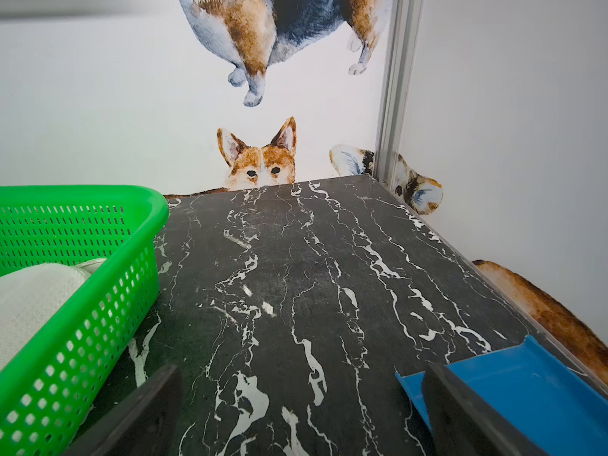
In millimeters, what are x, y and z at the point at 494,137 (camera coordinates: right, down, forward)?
(218, -96, 293)

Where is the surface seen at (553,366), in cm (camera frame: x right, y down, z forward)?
(20.1, 10.4, 20.4)

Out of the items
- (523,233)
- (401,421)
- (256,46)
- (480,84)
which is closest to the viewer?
(401,421)

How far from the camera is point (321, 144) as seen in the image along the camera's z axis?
1.697ft

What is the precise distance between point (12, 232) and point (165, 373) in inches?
13.46

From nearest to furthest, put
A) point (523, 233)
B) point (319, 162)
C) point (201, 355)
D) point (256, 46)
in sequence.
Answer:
point (201, 355), point (523, 233), point (256, 46), point (319, 162)

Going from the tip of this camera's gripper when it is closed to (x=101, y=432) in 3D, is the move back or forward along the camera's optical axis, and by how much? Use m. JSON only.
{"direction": "back", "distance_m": 0.032}

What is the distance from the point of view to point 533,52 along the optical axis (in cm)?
24.4

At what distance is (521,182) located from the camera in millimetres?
268

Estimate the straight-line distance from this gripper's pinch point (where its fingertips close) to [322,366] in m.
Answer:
0.13

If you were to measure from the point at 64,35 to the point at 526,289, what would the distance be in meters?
0.66

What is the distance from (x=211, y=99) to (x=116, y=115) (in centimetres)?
15.3

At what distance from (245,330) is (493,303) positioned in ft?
0.83

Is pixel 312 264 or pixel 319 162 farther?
pixel 319 162

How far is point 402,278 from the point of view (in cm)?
29.3

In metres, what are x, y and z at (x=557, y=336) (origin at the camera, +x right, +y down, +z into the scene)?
(0.250, 0.100, 0.250)

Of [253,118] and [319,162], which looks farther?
[319,162]

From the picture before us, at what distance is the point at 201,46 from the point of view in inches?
15.76

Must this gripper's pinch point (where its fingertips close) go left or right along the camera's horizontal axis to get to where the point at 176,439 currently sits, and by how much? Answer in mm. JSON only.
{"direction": "left", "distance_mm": 88}

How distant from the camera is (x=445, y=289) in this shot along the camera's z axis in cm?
27.8

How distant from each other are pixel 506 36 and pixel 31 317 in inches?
19.56

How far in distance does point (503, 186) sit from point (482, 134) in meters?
0.06

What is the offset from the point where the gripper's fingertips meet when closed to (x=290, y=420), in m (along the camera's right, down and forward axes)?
(-0.011, 0.078, 0.088)

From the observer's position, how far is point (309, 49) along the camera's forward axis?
0.43 metres

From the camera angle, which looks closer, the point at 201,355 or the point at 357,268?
the point at 201,355

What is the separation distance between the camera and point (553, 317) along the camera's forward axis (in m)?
0.25

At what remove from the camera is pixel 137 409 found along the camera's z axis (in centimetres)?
7.1
